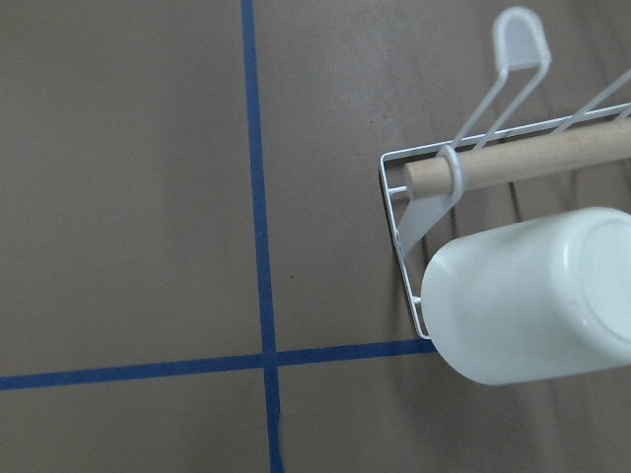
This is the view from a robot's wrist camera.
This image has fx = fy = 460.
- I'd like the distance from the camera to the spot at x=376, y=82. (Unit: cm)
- 35cm.
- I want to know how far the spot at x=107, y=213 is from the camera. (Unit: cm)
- 35cm.
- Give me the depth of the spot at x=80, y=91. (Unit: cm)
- 37cm.
